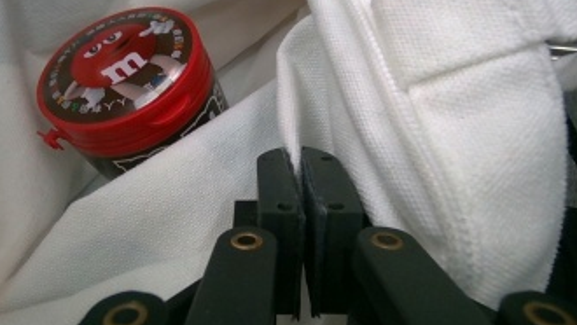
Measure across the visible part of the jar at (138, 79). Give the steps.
Physical size ~ 6.7 cm
Endpoints: (43, 137), (200, 42)
Apparent size = sqrt((200 - 43)**2 + (137 - 42)**2) = 184 px
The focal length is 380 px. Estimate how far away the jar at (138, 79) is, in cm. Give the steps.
Distance from the camera = focal length * physical size / apparent size = 380 * 6.7 / 184 = 13.8 cm
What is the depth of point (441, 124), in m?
0.084
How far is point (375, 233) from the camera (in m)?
0.074
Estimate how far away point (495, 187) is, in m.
0.080
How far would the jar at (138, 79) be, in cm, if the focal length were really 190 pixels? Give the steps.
Distance from the camera = focal length * physical size / apparent size = 190 * 6.7 / 184 = 6.9 cm
